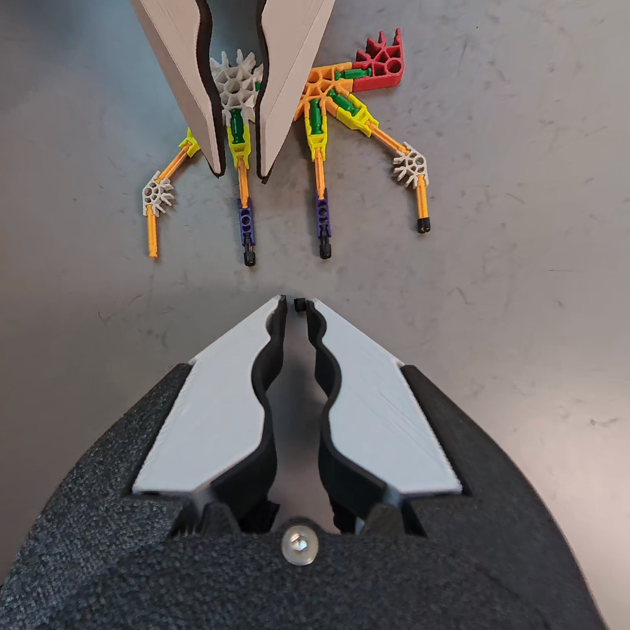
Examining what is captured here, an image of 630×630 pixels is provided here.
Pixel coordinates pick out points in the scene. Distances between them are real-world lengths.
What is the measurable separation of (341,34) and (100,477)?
20.9cm

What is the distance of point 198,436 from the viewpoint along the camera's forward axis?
0.071m

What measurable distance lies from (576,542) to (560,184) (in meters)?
0.161

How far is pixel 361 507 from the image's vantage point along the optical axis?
0.068 m

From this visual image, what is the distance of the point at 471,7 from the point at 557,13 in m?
0.039

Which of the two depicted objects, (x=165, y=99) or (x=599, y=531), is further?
(x=165, y=99)

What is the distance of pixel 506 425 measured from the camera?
14.8cm

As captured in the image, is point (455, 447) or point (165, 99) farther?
point (165, 99)

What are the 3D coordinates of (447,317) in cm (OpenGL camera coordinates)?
(6.1, -0.2, -15.4)

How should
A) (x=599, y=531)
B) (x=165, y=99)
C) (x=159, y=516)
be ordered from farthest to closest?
(x=165, y=99) > (x=599, y=531) > (x=159, y=516)

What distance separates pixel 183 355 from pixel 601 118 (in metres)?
0.224

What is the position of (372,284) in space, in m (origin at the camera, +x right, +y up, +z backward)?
(0.027, 0.013, -0.156)

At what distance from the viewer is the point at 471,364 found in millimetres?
151

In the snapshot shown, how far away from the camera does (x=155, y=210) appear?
0.159m

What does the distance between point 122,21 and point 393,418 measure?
0.759 ft

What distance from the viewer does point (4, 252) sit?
16.0 centimetres

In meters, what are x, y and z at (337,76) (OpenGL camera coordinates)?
(0.010, 0.110, -0.161)

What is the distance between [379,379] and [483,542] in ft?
0.143

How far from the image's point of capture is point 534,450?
0.146 m

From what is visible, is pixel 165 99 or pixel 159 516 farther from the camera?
pixel 165 99

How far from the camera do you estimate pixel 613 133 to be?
163mm

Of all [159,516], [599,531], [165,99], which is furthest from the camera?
[165,99]

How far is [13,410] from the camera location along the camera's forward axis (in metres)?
0.151
